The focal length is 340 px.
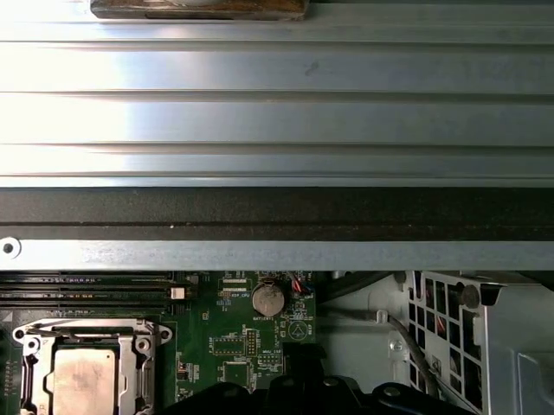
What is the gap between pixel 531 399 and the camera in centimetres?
13.8

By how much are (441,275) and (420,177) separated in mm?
98

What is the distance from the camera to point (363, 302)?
0.781ft

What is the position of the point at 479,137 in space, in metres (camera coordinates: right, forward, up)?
(0.154, 0.257, 0.056)

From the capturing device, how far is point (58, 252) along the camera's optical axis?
0.075m

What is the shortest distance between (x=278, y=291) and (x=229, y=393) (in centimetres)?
11.5

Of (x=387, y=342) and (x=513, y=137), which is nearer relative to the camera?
(x=387, y=342)

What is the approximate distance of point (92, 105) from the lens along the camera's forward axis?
10.19 inches

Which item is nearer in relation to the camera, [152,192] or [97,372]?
[152,192]

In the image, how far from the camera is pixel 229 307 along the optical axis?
221 millimetres

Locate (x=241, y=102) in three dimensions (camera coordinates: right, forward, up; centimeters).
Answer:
(-2.6, 25.7, 8.3)

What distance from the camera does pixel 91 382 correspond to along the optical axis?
0.685ft

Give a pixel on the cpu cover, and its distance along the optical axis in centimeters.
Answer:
(35, 333), 21.4 centimeters

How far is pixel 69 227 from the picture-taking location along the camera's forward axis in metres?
0.076

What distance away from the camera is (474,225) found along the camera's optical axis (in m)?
0.076

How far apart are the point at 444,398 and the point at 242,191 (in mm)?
171

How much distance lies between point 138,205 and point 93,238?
0.013 metres

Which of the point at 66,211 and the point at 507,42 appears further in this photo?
the point at 507,42

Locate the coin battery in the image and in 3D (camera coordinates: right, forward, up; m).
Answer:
(267, 298), at (-0.006, 0.215, -0.054)
